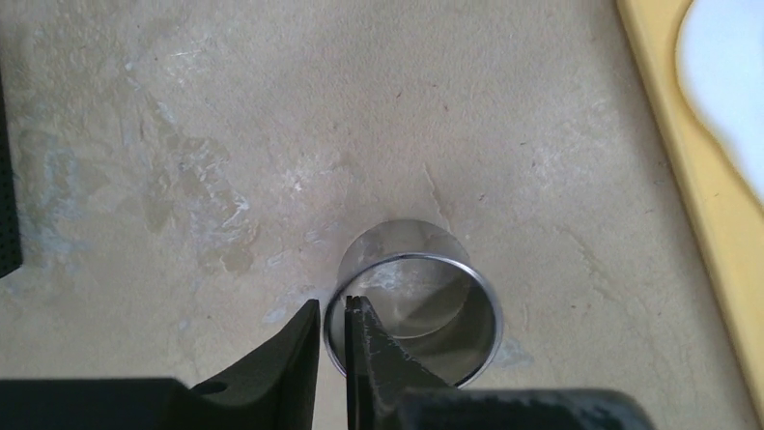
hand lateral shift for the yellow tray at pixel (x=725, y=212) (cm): 14.4 right
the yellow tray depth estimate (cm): 15.2
